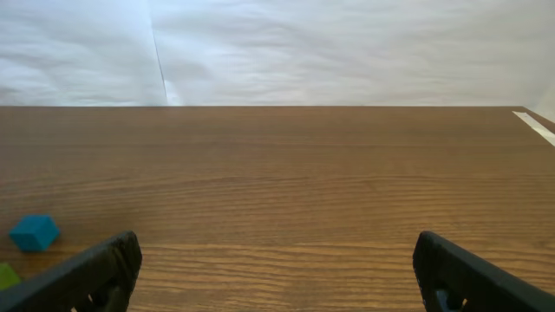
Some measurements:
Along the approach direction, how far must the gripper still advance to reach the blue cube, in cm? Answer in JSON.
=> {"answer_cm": 14.5}
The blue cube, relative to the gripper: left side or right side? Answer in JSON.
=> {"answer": "left"}
